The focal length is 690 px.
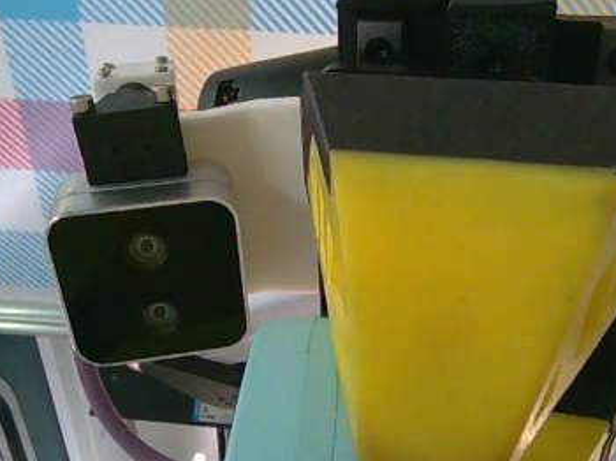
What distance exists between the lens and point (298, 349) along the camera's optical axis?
8.7 cm

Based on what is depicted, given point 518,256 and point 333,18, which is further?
point 333,18

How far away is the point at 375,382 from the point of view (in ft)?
0.236

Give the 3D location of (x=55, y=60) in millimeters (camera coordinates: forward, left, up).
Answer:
(741, 267, 179)

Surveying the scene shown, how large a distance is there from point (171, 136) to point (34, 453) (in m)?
4.357

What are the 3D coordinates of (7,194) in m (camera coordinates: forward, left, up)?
(0.838, 0.361, 0.043)

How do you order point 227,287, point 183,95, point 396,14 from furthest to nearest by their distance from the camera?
point 183,95 → point 227,287 → point 396,14

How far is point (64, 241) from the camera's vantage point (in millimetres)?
147

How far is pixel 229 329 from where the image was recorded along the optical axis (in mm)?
162

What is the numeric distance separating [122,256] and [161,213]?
1.3cm

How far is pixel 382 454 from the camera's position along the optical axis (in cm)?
7.3

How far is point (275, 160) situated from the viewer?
0.161m

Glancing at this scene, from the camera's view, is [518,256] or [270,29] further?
[270,29]

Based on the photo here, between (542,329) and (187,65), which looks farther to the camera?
(187,65)

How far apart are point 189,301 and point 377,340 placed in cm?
9.3

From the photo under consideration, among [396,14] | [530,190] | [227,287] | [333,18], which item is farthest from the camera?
[333,18]

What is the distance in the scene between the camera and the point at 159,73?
0.167 m

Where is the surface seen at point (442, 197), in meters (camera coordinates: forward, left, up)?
(0.064, -0.012, 0.003)

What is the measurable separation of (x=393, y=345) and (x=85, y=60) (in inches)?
28.96

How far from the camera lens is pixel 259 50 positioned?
71.2 cm

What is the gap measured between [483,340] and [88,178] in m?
0.112

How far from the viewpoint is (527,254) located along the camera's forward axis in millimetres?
63

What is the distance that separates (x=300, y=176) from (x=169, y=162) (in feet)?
0.097
